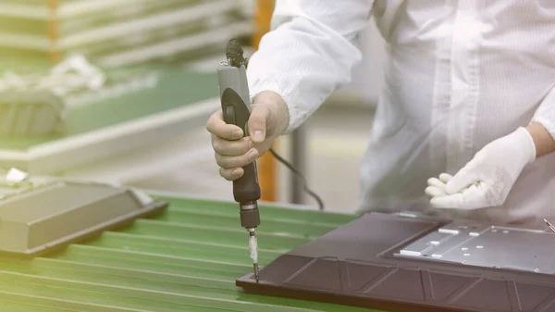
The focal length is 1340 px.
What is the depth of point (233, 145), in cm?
171.0
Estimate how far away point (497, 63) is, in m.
2.002
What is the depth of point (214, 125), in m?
1.719
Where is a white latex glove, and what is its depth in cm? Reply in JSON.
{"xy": [485, 174], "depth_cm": 187.5}
